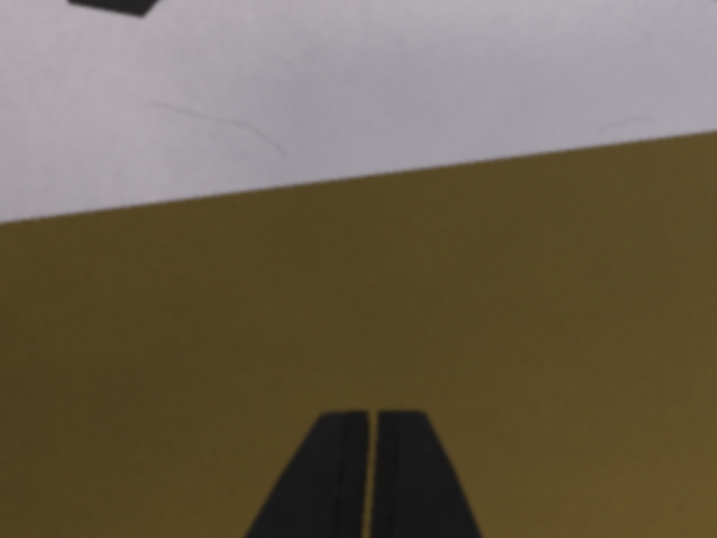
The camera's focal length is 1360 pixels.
1. Quick one: depth of the surface at x=555, y=259? A rough figure will do. Tell me briefly.
334 mm.
2. Which object lies further away from the lens, the surface at x=94, y=171 or the surface at x=17, y=527? Answer in a sentence.
That's the surface at x=17, y=527.
3. Let me know the depth of the surface at x=131, y=483. A rough figure will do. Tell me briefly.
379 mm.
4. Tell me the distance from the viewpoint to the surface at x=613, y=439. A rough figure will do. Answer in a sentence.
I'd estimate 370 mm.
5. What's the z-distance of the surface at x=569, y=157 from the camera? A rough figure will do. Tell me briefly.
Depth: 316 mm.
